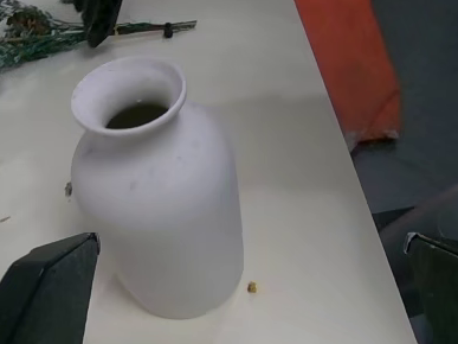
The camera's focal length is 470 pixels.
To fit around the short vase, the fingers should spread 7.1 cm.
